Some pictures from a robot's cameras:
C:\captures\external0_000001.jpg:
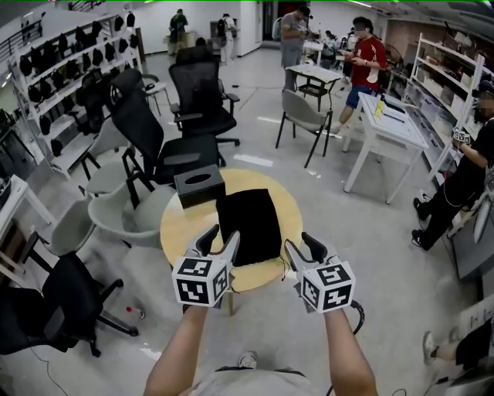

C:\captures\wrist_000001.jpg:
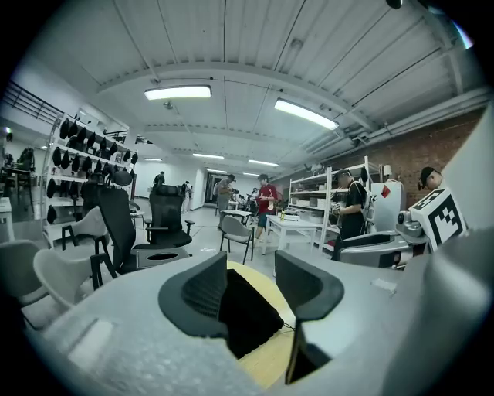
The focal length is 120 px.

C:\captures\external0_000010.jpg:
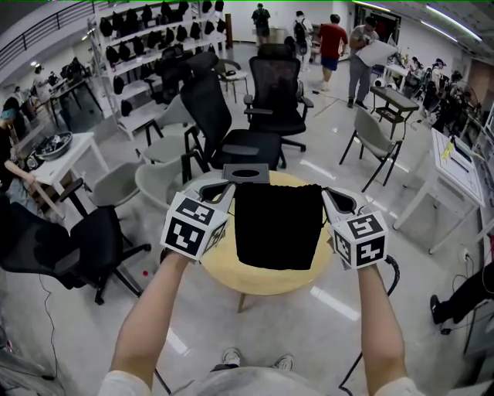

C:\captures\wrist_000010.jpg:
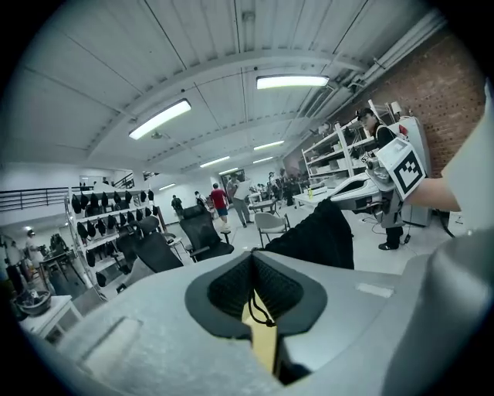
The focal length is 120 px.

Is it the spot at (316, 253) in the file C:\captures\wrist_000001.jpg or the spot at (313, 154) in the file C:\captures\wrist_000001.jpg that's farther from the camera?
The spot at (313, 154) in the file C:\captures\wrist_000001.jpg is further away.
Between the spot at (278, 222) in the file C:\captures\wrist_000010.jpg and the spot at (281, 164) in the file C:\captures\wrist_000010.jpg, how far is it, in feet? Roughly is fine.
It's about 13 ft.
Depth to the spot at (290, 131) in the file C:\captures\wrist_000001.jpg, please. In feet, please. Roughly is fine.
Roughly 9 ft from the viewpoint.
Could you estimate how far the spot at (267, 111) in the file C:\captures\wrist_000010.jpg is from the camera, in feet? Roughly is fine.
The camera is 8 ft from the spot at (267, 111) in the file C:\captures\wrist_000010.jpg.
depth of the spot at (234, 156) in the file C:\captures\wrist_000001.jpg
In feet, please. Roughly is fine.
16 ft, roughly.
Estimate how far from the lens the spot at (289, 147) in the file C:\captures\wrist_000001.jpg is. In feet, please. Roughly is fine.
The spot at (289, 147) in the file C:\captures\wrist_000001.jpg sits about 11 ft away.
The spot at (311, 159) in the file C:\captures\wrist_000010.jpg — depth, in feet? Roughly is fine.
Approximately 12 ft.
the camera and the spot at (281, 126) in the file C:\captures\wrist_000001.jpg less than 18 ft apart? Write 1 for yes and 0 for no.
1
